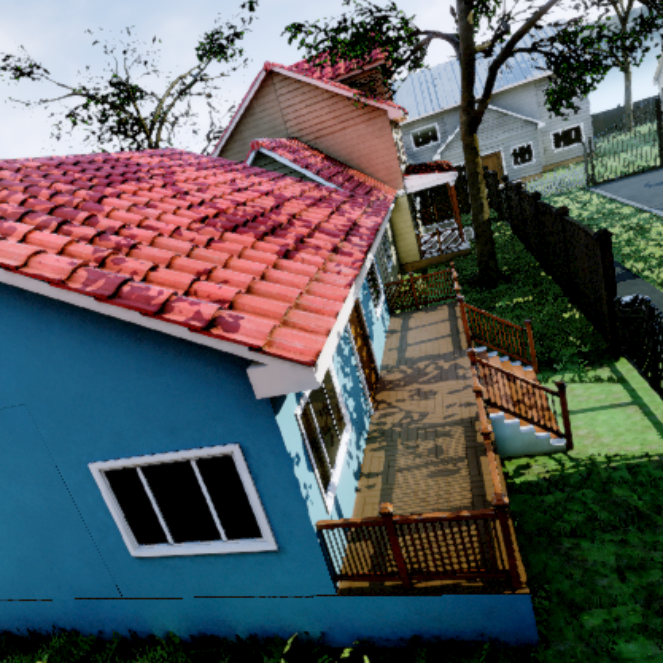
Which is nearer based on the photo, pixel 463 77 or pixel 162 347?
pixel 162 347

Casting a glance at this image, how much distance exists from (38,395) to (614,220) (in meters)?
22.1

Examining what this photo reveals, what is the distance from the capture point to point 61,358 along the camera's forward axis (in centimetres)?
525

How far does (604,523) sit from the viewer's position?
22.8ft

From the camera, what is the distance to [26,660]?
6612mm

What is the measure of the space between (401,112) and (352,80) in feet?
8.11

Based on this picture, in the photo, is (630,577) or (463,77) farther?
(463,77)

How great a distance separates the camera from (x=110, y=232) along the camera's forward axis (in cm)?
616

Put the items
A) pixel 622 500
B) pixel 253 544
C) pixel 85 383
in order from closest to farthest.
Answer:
pixel 85 383, pixel 253 544, pixel 622 500

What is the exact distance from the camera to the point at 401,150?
80.9ft

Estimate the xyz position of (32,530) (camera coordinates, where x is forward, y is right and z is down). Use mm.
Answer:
(6327, -4027, 2675)

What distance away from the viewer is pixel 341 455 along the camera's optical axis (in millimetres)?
7038

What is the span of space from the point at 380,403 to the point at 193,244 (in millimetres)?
5163

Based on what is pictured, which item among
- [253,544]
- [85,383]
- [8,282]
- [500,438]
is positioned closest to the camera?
[8,282]

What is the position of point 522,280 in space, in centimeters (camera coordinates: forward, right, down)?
(1719, 596, -160)

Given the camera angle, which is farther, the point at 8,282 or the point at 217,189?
the point at 217,189

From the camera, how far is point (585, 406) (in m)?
9.64

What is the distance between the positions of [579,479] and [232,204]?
7091mm

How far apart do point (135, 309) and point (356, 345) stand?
5.74 m

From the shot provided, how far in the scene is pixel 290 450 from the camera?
526cm

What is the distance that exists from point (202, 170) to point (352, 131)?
36.0 feet

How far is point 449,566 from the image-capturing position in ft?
19.1

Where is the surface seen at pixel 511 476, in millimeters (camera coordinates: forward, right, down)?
(8249, 2728, 2258)
